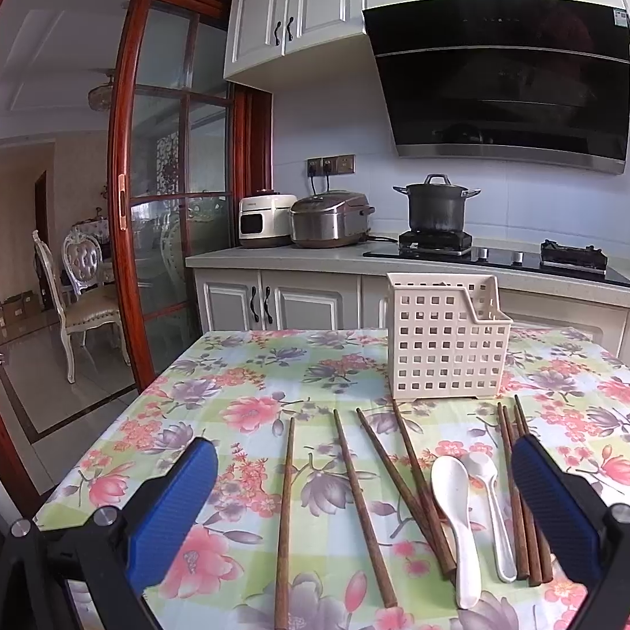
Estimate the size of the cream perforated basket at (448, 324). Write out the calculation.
True size ≈ 16.2 cm
Edge pixels: (449, 274), (450, 397)
Size in pixels = √((450 - 449)² + (397 - 274)²) = 123 px
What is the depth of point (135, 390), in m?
1.930
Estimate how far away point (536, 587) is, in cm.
18.8
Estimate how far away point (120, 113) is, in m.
0.918
